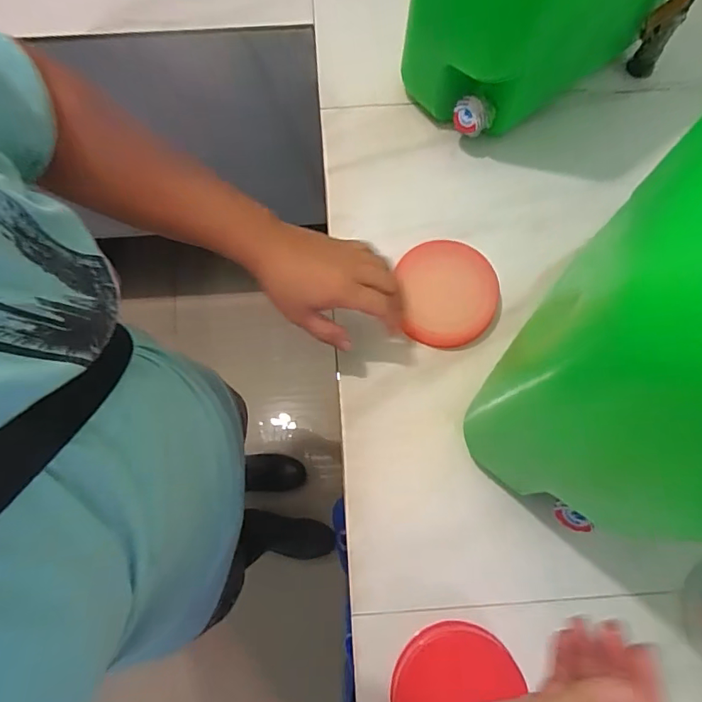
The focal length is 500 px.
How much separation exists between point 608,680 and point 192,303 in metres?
1.460

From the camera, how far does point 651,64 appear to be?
0.642m

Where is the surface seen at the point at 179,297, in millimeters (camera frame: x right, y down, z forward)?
(-521, -162, 1533)

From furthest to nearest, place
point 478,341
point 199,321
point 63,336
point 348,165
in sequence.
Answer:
point 199,321
point 348,165
point 478,341
point 63,336

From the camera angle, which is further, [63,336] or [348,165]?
[348,165]

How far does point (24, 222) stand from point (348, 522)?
387 millimetres

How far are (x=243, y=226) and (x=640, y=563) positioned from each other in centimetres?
50.4

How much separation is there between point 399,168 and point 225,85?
0.333 metres

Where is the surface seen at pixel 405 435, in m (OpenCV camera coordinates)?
(0.058, 0.091, 0.542)

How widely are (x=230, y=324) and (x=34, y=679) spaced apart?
4.624 feet

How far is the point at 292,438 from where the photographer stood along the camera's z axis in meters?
1.772

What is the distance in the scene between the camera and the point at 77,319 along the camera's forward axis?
288 mm

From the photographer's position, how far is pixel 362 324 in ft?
1.853

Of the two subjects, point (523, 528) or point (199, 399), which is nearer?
point (199, 399)

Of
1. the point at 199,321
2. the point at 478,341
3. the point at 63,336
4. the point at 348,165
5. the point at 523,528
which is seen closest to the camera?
the point at 63,336

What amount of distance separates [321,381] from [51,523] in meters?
1.486

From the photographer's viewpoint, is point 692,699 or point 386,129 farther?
point 386,129

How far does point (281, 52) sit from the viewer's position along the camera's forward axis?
726 millimetres

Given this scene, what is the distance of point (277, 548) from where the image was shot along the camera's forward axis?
1.256m

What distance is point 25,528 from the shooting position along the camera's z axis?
0.842ft

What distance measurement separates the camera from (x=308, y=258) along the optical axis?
46.6 cm

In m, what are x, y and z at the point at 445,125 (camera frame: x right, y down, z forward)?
(0.118, -0.284, 0.636)

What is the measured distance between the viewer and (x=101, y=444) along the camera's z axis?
31.9 centimetres
